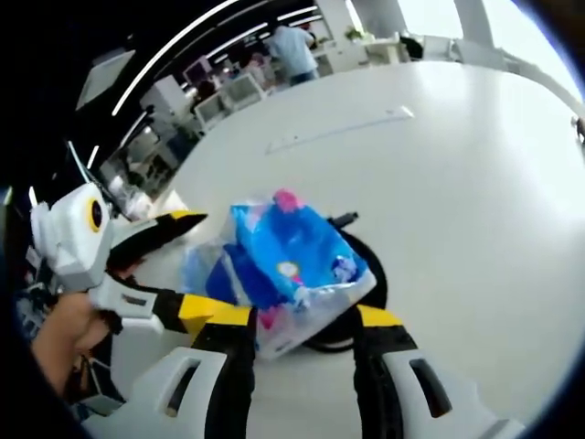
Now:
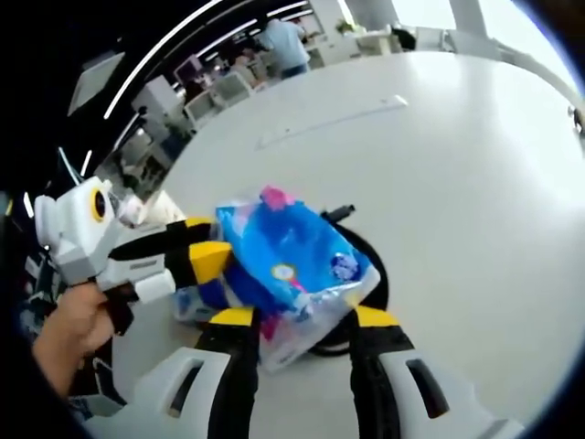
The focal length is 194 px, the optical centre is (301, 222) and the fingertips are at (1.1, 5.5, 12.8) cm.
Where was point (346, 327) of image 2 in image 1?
[348, 325]
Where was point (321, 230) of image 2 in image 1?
[326, 234]
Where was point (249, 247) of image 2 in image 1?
[260, 244]
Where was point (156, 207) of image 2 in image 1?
[166, 205]
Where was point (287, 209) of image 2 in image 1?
[297, 212]
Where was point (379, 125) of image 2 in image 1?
[385, 135]
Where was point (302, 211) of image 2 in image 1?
[310, 215]
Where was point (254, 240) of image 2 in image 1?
[265, 239]
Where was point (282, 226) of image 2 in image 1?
[291, 227]
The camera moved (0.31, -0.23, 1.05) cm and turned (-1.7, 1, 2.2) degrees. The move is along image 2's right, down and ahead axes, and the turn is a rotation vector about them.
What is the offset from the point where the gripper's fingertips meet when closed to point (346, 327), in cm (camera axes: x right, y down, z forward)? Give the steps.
Same point in image 1: (348, 325)
Lens distortion: too large to triangulate
Depth by eye ≈ 9.2 cm
Right of the camera ≈ 2.5 cm
Down from the camera ≈ 5.7 cm
From the fingertips = (right, down, depth) - fingertips = (2.5, 5.7, 9.2) - (1.1, 5.5, 12.8) = (1.4, 0.2, -3.6) cm
Is that point where the fingertips would close? maybe
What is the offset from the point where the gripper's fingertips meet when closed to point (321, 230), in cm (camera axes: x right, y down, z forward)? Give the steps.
Same point in image 1: (326, 234)
Lens distortion: small
Without the rotation = (326, 234) rotated by (1.7, -1, -2.2) degrees = (323, 227)
Shift in y = 227 - 230 = -3 px, too small to triangulate
Depth by eye ≈ 14.2 cm
Right of the camera = (x - centre x) × depth / focal length = (321 - 301) × 14.2 / 194 = 1.5 cm
Down from the camera = (y - centre y) × depth / focal length = (230 - 222) × 14.2 / 194 = 0.6 cm
From the fingertips = (right, down, depth) - fingertips = (1.5, 0.6, 14.2) - (1.1, 5.5, 12.8) = (0.4, -4.9, 1.4) cm
Is that point where the fingertips would close? no
